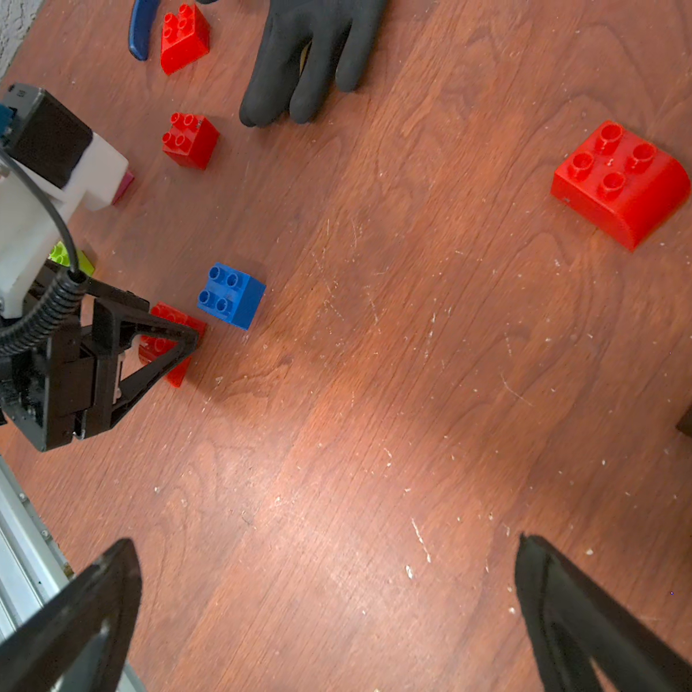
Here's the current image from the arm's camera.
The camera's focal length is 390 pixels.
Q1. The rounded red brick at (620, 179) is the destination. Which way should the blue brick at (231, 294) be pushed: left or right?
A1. Right.

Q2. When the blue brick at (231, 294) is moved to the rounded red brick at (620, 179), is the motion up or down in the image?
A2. Up.

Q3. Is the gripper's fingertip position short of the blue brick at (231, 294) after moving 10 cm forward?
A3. Yes.

